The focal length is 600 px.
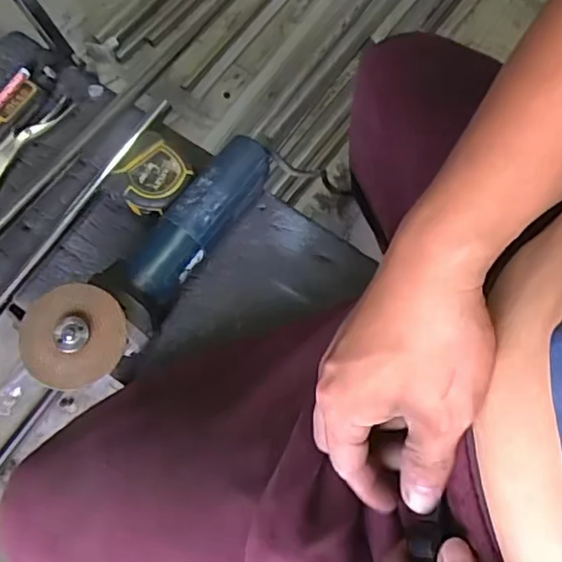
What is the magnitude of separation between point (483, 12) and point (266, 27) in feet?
1.363

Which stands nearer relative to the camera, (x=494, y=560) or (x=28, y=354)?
(x=494, y=560)

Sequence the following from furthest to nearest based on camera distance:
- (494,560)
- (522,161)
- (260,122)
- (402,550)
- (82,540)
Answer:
1. (260,122)
2. (82,540)
3. (402,550)
4. (494,560)
5. (522,161)

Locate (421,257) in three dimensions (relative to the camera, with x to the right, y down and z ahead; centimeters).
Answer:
(6.6, -1.1, 28.3)

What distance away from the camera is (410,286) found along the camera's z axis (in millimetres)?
287

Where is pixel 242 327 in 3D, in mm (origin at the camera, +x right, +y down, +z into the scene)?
(-37, 46, 589)

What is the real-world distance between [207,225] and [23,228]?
0.667ft

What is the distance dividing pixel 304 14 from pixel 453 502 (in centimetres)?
103.8

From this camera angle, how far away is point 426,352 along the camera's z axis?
28.5 cm

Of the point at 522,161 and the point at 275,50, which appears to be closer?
the point at 522,161

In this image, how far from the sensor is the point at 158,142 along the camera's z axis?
0.608 meters

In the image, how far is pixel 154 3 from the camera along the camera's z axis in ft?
3.671

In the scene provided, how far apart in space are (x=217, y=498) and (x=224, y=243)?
0.927 ft

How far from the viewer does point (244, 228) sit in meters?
0.633

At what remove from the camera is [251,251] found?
2.065 feet

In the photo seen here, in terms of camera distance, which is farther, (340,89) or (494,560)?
(340,89)

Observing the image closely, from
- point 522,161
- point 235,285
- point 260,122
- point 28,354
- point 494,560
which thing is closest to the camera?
point 522,161

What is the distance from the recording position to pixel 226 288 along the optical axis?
61.8 centimetres

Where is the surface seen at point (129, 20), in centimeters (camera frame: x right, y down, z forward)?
(-27.7, -47.7, 110.5)

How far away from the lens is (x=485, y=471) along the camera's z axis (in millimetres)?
298

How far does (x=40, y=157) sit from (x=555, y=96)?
54.4 cm

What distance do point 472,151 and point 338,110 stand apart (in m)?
0.860

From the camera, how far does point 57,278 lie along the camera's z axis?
0.617 meters
